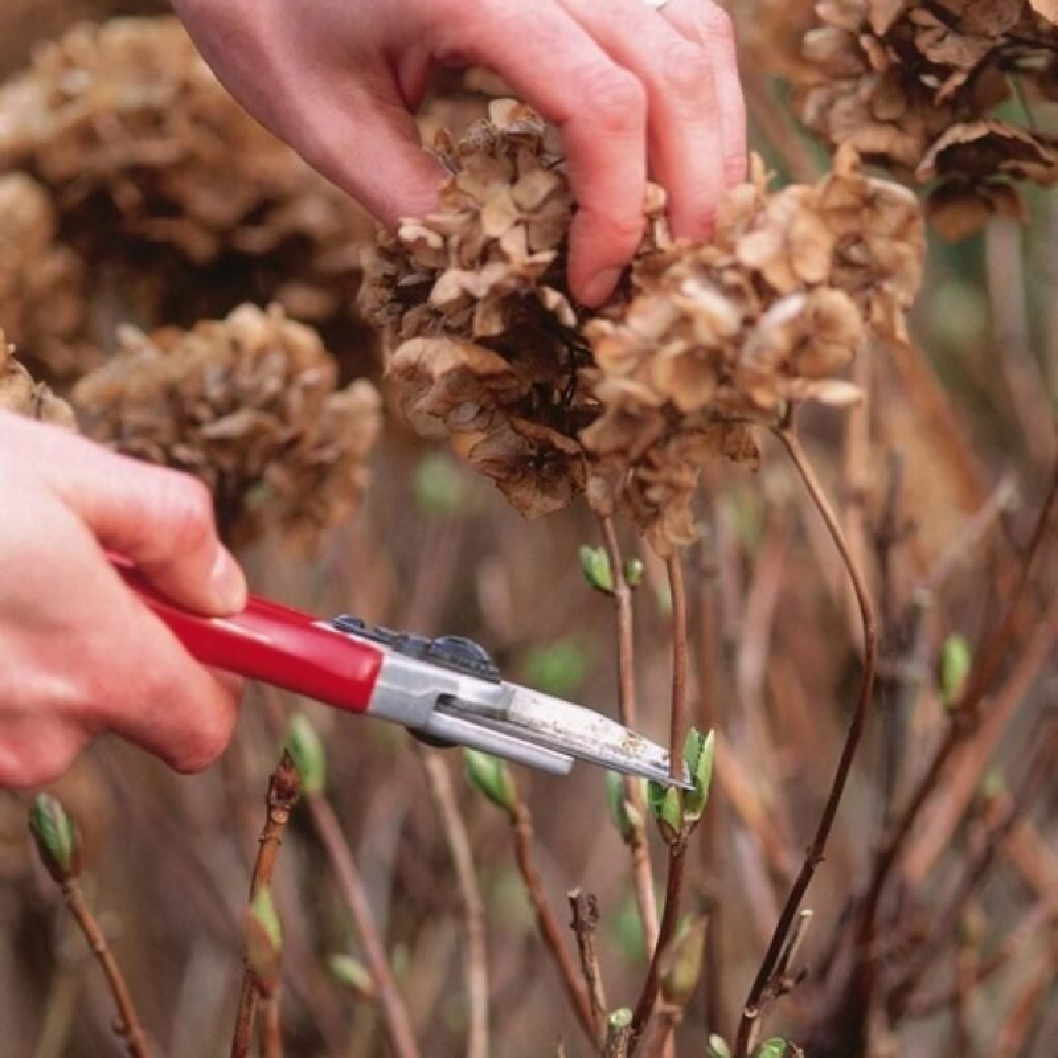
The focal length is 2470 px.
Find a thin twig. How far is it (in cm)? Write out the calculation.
Position in the image: (685, 831)
Endpoints: (634, 1049), (677, 557)
Size in pixels = √((677 − 634)² + (1049 − 557)²) = 494 px
Physical size ≈ 11.9 cm
Depth = focal length × physical size / size in pixels = 2470 × 11.9 / 494 = 59.5 cm
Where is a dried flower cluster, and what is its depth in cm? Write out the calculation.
Position in the image: (648, 335)
Endpoints: (386, 343), (910, 299)
Size in pixels = √((910 − 386)² + (343 − 299)²) = 526 px
Physical size ≈ 12.0 cm
Depth = focal length × physical size / size in pixels = 2470 × 12.0 / 526 = 56.3 cm
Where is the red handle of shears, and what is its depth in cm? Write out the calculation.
Position in the image: (273, 646)
Endpoints: (111, 558), (373, 683)
Size in pixels = √((373 − 111)² + (683 − 558)²) = 290 px
Physical size ≈ 6.8 cm
Depth = focal length × physical size / size in pixels = 2470 × 6.8 / 290 = 57.9 cm
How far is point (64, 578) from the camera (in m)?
0.537
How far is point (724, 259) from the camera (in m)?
0.547
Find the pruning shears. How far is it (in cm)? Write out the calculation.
Position in the image: (406, 684)
Endpoints: (117, 569), (684, 775)
Size in pixels = √((684 − 117)² + (775 − 569)²) = 603 px
Physical size ≈ 14.3 cm
Depth = focal length × physical size / size in pixels = 2470 × 14.3 / 603 = 58.6 cm
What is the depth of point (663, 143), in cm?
57.9
